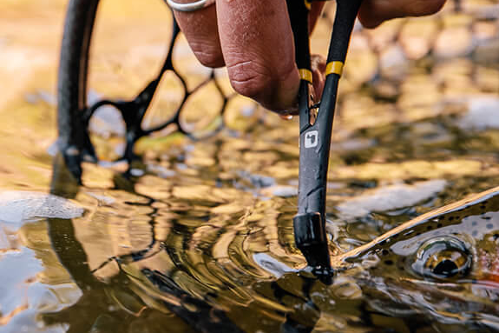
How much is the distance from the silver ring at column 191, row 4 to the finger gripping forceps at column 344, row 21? ~57 mm
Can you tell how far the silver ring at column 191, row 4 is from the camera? It's 406 mm away.
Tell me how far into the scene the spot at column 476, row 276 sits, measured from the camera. I'd say 429 mm.
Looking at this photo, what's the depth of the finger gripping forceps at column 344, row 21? Approximately 425 mm.
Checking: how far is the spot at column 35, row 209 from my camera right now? The spot at column 35, row 209 sits about 467 mm away.
